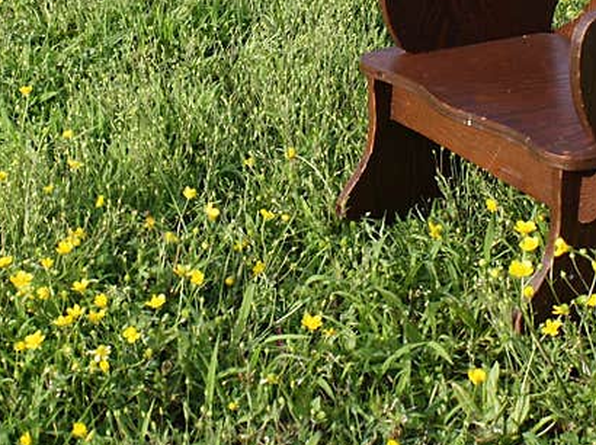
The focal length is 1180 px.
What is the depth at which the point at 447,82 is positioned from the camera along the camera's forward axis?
2987 millimetres

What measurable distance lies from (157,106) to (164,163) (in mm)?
342

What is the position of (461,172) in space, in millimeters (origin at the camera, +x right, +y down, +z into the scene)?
(469, -145, 3394)

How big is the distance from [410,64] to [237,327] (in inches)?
33.4

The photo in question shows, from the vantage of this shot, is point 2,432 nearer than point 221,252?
Yes

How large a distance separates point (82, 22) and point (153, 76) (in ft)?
2.42

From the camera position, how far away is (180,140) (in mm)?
3607

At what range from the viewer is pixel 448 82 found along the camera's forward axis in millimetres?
2987

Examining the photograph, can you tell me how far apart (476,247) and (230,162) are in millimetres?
840

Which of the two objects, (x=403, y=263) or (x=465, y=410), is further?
(x=403, y=263)

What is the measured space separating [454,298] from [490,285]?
0.09 m

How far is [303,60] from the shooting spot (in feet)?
13.0

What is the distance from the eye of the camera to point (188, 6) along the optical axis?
4.44m

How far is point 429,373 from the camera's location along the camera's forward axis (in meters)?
2.75

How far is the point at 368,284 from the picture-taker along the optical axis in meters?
2.96

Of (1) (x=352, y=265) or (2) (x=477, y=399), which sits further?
(1) (x=352, y=265)

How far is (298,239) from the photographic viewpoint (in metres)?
3.28

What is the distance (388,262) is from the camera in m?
3.02

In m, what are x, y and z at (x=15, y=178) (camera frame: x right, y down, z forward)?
(-0.77, -0.12, 3.19)

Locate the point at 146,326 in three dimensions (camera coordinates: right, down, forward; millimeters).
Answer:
(-354, 242, 2739)

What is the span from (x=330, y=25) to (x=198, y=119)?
75 centimetres
